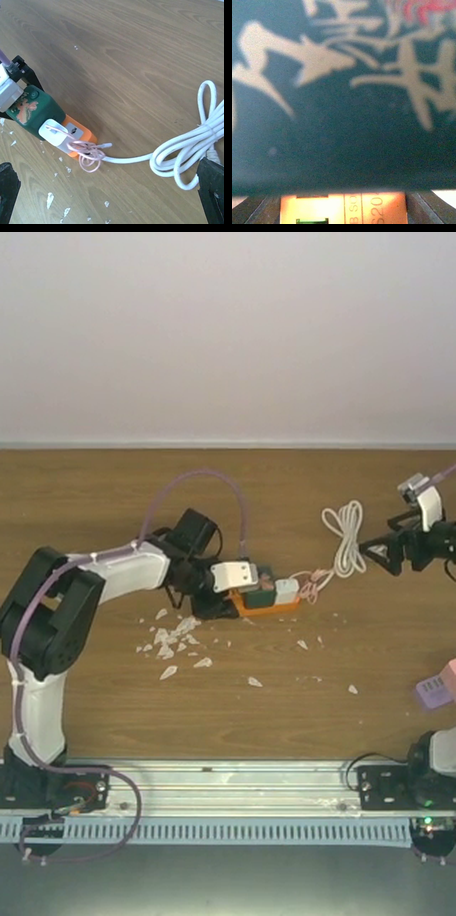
Would a 30 centimeters advance of the TCP along its approach vector fall short of the orange plastic socket block at column 77, row 136? Return a boolean. -> False
how much further forward from fingertips to the white plug at column 54, row 131
[centimetres] -> 14.6 centimeters.
Relative to my gripper, is the orange plastic socket block at column 77, row 136 on the left or the right? -> Left.
You're trying to reach the white plug at column 54, row 131. Move left or right? -> Left.
